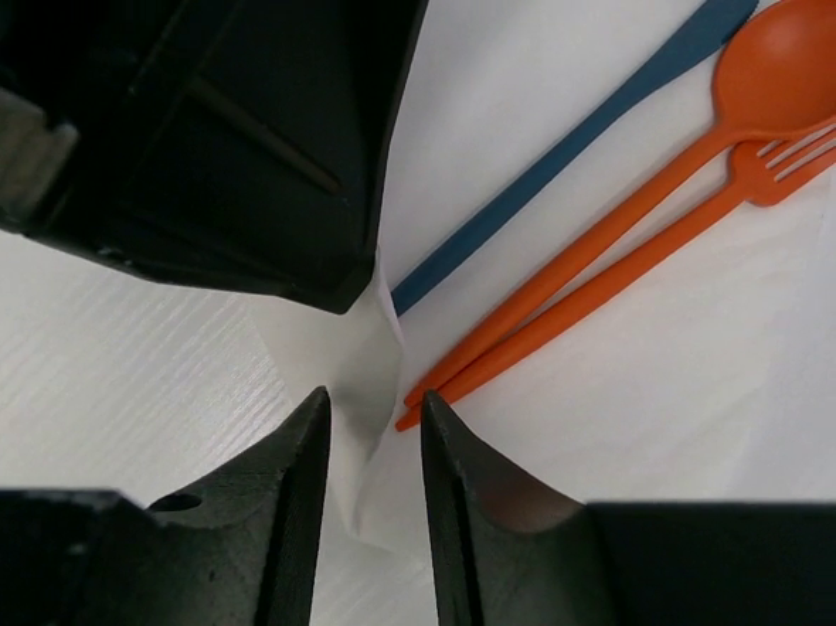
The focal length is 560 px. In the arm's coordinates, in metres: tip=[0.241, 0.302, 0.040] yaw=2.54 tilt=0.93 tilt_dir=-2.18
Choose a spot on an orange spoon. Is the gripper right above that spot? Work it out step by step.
Orange spoon: pixel (774, 81)
Spot straight below the gripper: (374, 401)
Offset right in the image ≈ 0.124 m
Offset up in the image ≈ 0.101 m
Image right, in the arm's axes = (cos(yaw), sin(yaw)) = (cos(2.54), sin(2.54)) = (-0.824, 0.566)
Image up, in the arm's axes = (-sin(yaw), cos(yaw)) = (-0.566, -0.824)
Move = offset right × image right + offset up × image up = 0.124 × (-0.824, 0.566) + 0.101 × (-0.566, -0.824) = (-0.159, -0.013) m
Goal = tip + move = (0.241, 0.302) + (-0.159, -0.013) = (0.082, 0.289) m
Distance to move = √((-0.159)² + (-0.013)²) = 0.160 m
Lined up (within 0.02 m)? 0.160 ≥ 0.02, so no
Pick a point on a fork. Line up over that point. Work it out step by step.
Fork: pixel (768, 173)
Spot straight below the gripper: (374, 401)
Offset right in the image ≈ 0.125 m
Offset up in the image ≈ 0.074 m
Image right, in the arm's axes = (cos(yaw), sin(yaw)) = (cos(2.54), sin(2.54)) = (-0.824, 0.566)
Image up, in the arm's axes = (-sin(yaw), cos(yaw)) = (-0.566, -0.824)
Move = offset right × image right + offset up × image up = 0.125 × (-0.824, 0.566) + 0.074 × (-0.566, -0.824) = (-0.145, 0.010) m
Goal = tip + move = (0.241, 0.302) + (-0.145, 0.010) = (0.096, 0.312) m
Distance to move = √((-0.145)² + 0.010²) = 0.145 m
Lined up to begin with (within 0.02 m)? 0.145 ≥ 0.02, so no
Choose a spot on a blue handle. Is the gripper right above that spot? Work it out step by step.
Blue handle: pixel (624, 99)
Spot straight below the gripper: (374, 401)
Offset right in the image ≈ 0.078 m
Offset up in the image ≈ 0.096 m
Image right, in the arm's axes = (cos(yaw), sin(yaw)) = (cos(2.54), sin(2.54)) = (-0.824, 0.566)
Image up, in the arm's axes = (-sin(yaw), cos(yaw)) = (-0.566, -0.824)
Move = offset right × image right + offset up × image up = 0.078 × (-0.824, 0.566) + 0.096 × (-0.566, -0.824) = (-0.119, -0.035) m
Goal = tip + move = (0.241, 0.302) + (-0.119, -0.035) = (0.122, 0.267) m
Distance to move = √((-0.119)² + (-0.035)²) = 0.124 m
Lined up (within 0.02 m)? 0.124 ≥ 0.02, so no
